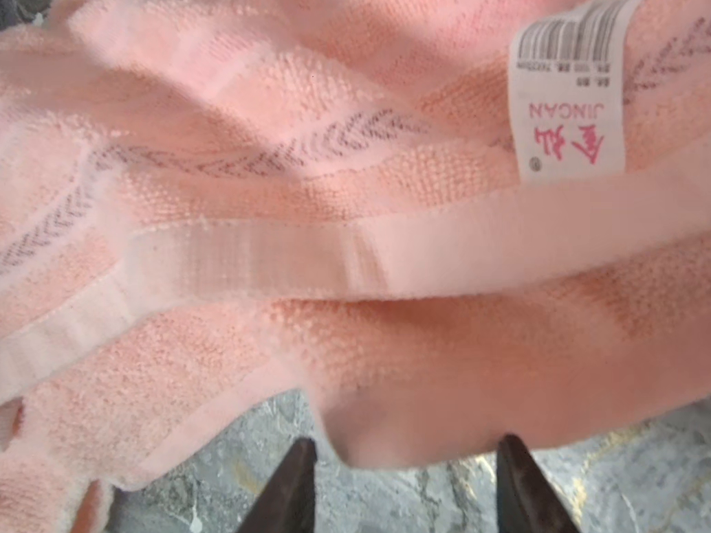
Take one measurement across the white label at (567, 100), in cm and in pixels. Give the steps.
Physical span ≈ 3.9 cm
Edges: (557, 179), (581, 5)
Apparent span = √((581 − 557)² + (179 − 5)²) = 176 px
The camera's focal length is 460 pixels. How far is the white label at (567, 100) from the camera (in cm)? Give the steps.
Depth = focal length × physical span / apparent span = 460 × 3.9 / 176 = 10.2 cm
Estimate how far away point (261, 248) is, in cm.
11.4
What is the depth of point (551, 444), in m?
0.100
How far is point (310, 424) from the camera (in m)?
0.162
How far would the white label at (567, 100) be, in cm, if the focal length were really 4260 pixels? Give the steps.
Depth = focal length × physical span / apparent span = 4260 × 3.9 / 176 = 94.4 cm
